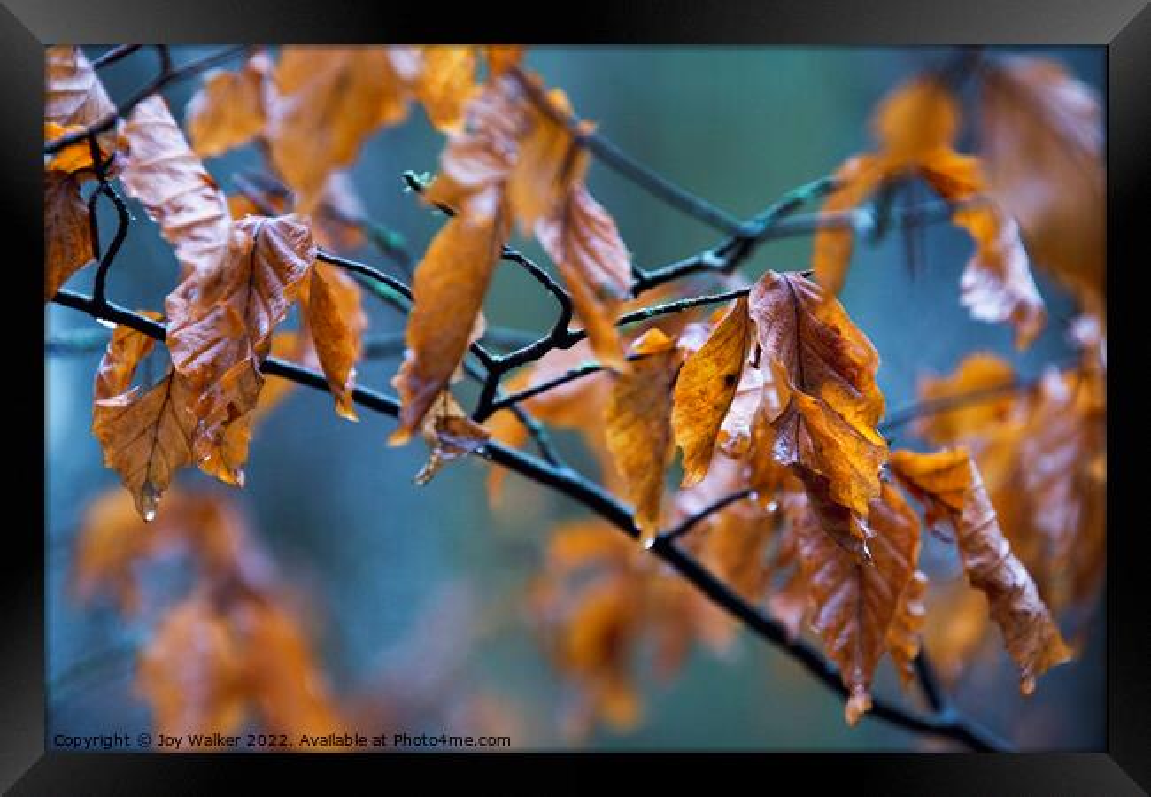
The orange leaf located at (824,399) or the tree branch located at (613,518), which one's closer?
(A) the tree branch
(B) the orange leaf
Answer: B
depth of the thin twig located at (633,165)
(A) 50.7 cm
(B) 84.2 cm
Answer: A
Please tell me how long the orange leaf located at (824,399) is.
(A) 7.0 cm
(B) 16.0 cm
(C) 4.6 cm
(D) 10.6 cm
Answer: A
